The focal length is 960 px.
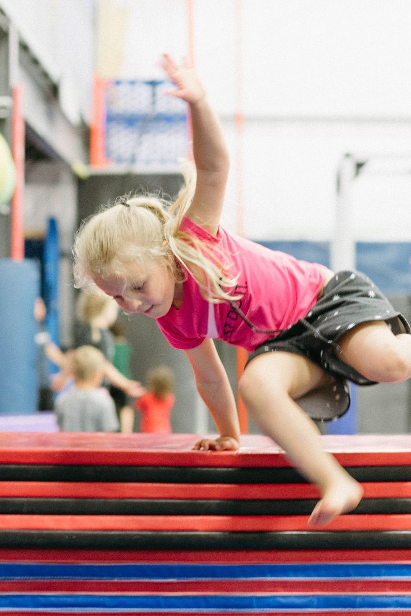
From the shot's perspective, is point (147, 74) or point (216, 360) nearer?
point (216, 360)

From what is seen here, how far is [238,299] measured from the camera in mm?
1921

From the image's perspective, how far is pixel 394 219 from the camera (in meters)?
10.1

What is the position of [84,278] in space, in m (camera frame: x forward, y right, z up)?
(1.87, -0.23, 0.06)

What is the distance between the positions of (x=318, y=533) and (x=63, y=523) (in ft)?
1.58

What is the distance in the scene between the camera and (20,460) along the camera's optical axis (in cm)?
189

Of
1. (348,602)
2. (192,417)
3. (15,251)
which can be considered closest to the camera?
(348,602)

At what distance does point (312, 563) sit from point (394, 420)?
7.10m

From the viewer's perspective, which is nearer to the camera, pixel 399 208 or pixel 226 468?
pixel 226 468

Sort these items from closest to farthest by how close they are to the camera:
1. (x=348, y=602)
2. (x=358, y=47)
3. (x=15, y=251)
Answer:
1. (x=348, y=602)
2. (x=15, y=251)
3. (x=358, y=47)

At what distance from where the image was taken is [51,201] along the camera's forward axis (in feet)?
33.4

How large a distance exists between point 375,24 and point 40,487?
884 cm

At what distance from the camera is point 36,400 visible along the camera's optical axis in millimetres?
6093

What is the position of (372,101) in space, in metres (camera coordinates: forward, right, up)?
(9.91, 1.76, 2.17)

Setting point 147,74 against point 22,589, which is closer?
point 22,589

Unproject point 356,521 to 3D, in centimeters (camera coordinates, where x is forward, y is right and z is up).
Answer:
(183, 29, -40)

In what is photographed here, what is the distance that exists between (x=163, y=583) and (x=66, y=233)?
8.11 metres

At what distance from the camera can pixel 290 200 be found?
993 centimetres

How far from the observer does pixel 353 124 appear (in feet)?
32.5

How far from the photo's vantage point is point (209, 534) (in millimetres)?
1846

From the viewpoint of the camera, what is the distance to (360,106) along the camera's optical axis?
991cm

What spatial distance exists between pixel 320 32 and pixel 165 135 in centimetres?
207

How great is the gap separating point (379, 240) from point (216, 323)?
821 cm
